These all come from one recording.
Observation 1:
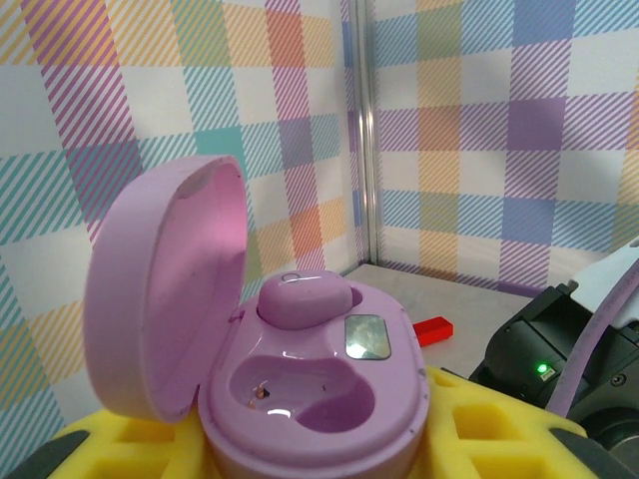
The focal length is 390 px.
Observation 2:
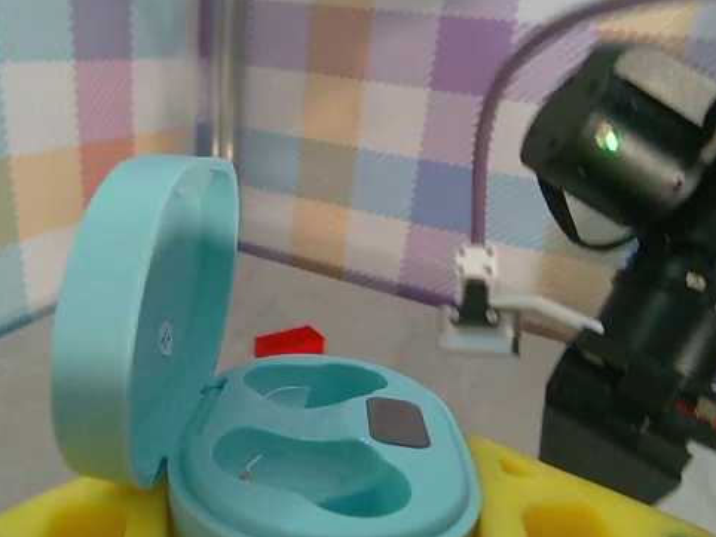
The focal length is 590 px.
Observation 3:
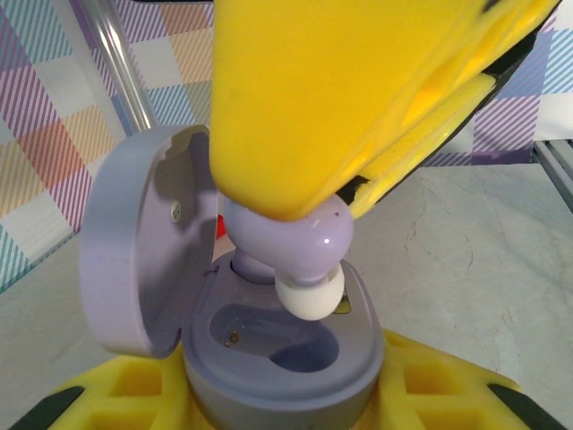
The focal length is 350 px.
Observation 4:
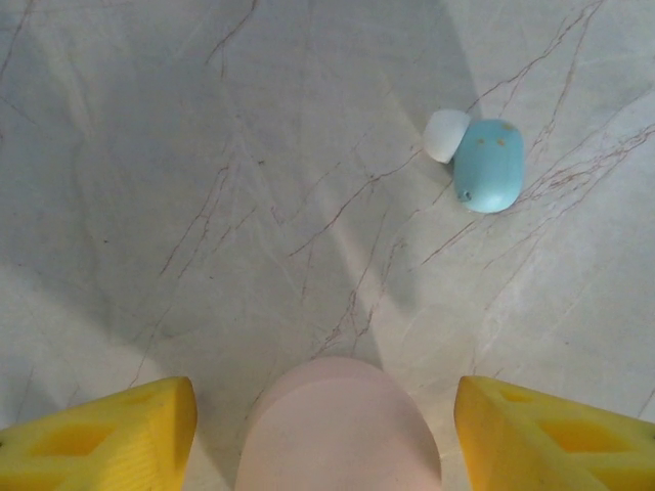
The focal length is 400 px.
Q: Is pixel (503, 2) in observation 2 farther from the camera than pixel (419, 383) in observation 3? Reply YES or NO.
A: YES.
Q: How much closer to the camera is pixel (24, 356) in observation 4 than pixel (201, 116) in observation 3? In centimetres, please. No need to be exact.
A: 63 centimetres.
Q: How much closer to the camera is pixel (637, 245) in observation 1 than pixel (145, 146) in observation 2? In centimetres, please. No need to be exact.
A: 53 centimetres.
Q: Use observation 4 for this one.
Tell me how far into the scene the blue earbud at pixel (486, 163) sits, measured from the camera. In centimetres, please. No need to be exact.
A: Roughly 9 centimetres.
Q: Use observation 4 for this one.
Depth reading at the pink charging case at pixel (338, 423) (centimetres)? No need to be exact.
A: Roughly 7 centimetres.
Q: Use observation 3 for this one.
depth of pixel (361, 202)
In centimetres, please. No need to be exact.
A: Roughly 7 centimetres.
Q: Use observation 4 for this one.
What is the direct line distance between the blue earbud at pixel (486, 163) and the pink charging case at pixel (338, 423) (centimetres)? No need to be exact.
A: Roughly 6 centimetres.
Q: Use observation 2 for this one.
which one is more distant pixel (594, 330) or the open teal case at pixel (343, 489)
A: Pixel (594, 330).
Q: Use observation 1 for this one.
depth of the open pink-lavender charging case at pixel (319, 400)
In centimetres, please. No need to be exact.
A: Roughly 7 centimetres.
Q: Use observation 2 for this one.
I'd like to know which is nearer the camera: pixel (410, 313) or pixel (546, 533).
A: Pixel (546, 533).
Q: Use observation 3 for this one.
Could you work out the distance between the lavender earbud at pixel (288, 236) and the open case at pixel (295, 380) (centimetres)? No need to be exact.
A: Roughly 2 centimetres.
